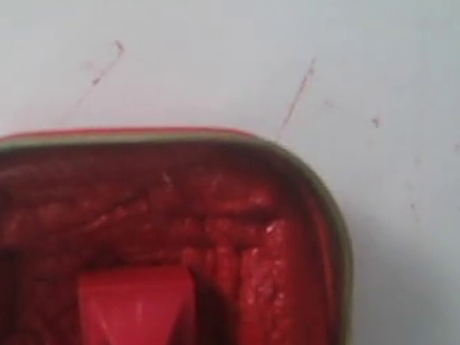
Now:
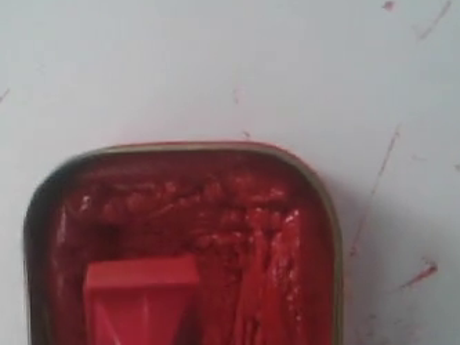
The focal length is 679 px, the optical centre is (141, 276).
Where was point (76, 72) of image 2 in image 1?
out of view
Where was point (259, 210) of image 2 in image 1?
moved
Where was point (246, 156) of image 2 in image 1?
moved
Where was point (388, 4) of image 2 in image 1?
out of view
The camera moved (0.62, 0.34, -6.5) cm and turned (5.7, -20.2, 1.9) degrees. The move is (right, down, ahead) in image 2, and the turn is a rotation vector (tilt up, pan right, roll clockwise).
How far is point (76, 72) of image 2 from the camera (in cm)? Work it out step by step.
In image 1: out of view, so can't triangulate
Depth by eye ~ 19.1 cm
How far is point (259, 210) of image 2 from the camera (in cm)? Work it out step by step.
In image 1: it moved, so can't triangulate
Depth by eye ~ 17.1 cm
